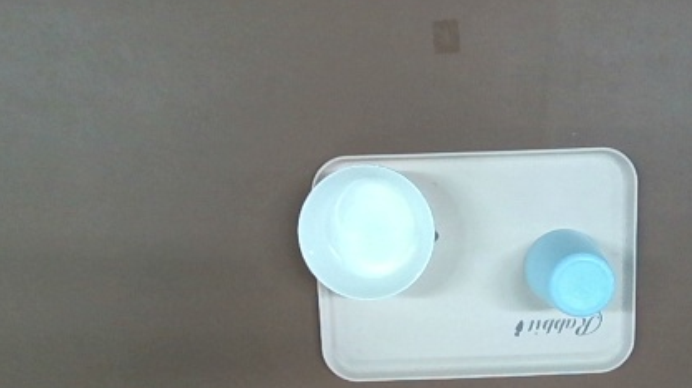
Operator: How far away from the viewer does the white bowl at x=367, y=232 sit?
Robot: 597mm
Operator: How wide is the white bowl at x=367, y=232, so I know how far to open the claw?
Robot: 121mm
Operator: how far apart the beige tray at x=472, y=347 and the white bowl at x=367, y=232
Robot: 154mm
